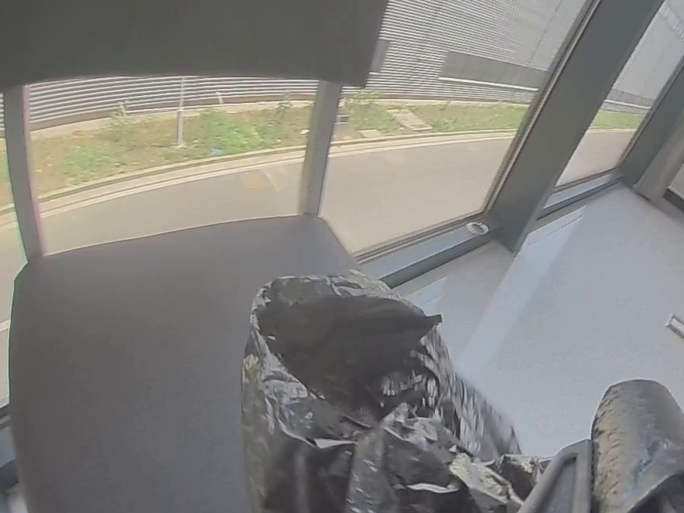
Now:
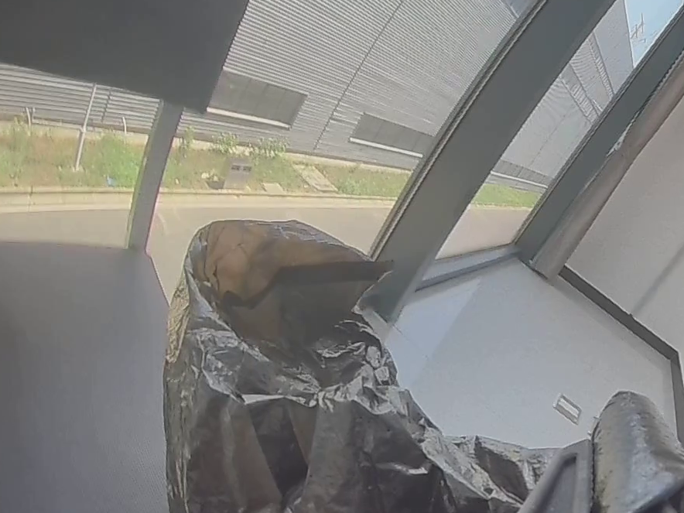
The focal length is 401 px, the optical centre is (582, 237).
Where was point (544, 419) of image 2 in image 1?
[655, 342]
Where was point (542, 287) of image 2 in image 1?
[647, 211]
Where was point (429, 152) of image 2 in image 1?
[537, 95]
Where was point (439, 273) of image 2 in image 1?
[553, 202]
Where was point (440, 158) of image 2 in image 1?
[549, 100]
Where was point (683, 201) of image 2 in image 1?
out of view
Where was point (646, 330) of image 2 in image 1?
out of view
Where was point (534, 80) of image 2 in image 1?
[637, 12]
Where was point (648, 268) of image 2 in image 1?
out of view
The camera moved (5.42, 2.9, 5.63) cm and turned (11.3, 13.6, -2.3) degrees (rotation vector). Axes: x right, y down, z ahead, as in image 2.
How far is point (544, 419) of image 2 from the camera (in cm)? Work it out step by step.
In image 1: (655, 342)
Lens distortion: too large to triangulate
Estimated depth ≈ 133.0 cm
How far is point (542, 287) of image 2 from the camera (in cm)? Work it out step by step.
In image 1: (647, 211)
Lens distortion: small
Corrected for the turn = (647, 211) rotated by (-11.3, -13.6, 2.3) degrees = (550, 291)
Parallax in x = 550 - 542 = 8 px, too small to triangulate
Estimated depth ≈ 250.6 cm
